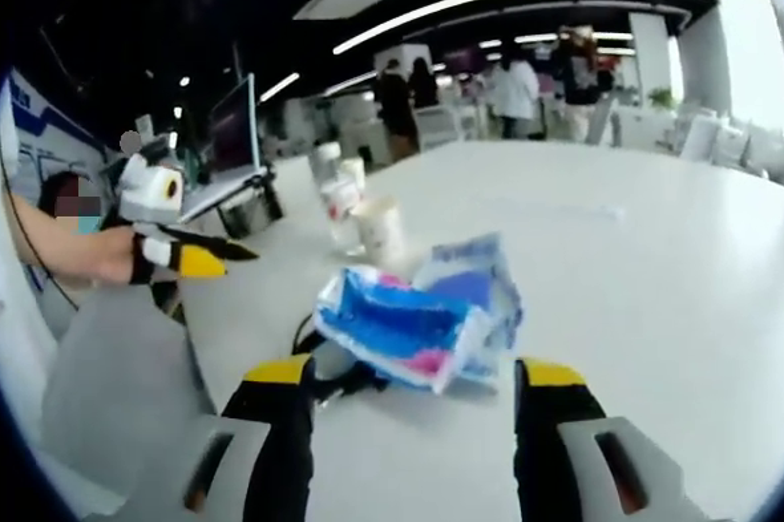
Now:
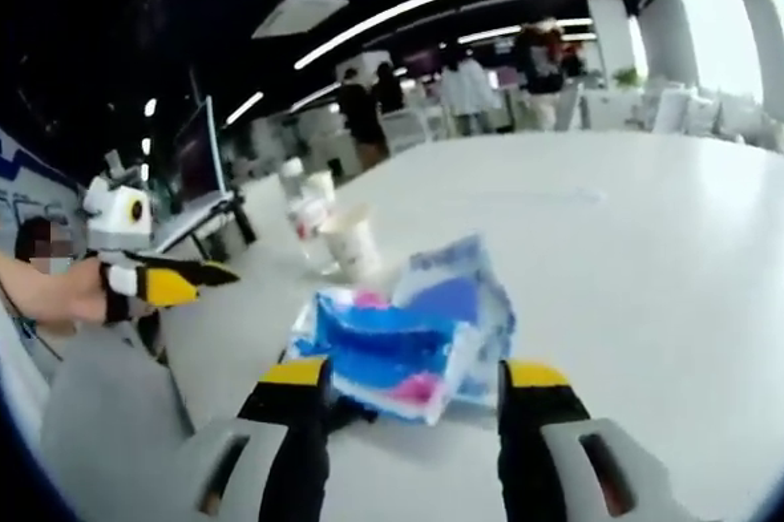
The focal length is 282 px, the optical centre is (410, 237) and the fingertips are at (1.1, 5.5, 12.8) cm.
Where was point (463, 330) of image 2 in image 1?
[475, 313]
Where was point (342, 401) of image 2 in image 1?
[358, 366]
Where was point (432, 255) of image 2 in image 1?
[453, 248]
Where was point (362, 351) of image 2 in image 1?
[382, 323]
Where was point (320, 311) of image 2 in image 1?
[347, 284]
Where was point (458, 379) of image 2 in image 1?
[464, 359]
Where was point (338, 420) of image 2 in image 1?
[351, 385]
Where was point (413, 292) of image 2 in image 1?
[433, 279]
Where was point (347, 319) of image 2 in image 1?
[371, 294]
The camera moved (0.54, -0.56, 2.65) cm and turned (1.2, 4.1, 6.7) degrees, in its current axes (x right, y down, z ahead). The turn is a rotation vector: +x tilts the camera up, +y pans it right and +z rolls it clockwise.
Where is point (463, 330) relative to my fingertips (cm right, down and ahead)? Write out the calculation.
In image 1: (475, 313)
Lens distortion: small
With the camera's turn undone = (475, 313) rotated by (-1.2, -4.1, -6.7) degrees = (463, 311)
Disparity in y = 311 − 330 = -19 px
Pixels from centre = 311 − 237 = 74 px
Depth = (focal length × move down − pixels from centre × move ahead) / disparity = (282 × (-0.56) − 74 × 2.65) / (-19) = (-157.92 − 196.1) / (-19) = -354.02 / (-19) = 18.6 cm
Right of the camera ≈ 3.6 cm
Down from the camera ≈ 6.4 cm
From the fingertips = (right, down, depth) − fingertips = (3.6, 6.4, 18.6) − (1.1, 5.5, 12.8) = (2.5, 0.9, 5.8) cm
If I closed now, would that point be between the fingertips? no
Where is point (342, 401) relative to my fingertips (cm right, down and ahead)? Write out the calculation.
In image 1: (358, 366)
Lens distortion: too large to triangulate
Estimated depth ≈ 20.1 cm
Right of the camera ≈ -5.7 cm
Down from the camera ≈ 13.7 cm
From the fingertips = (right, down, depth) − fingertips = (-5.7, 13.7, 20.1) − (1.1, 5.5, 12.8) = (-6.8, 8.2, 7.3) cm
If I closed now, would that point be between the fingertips? no
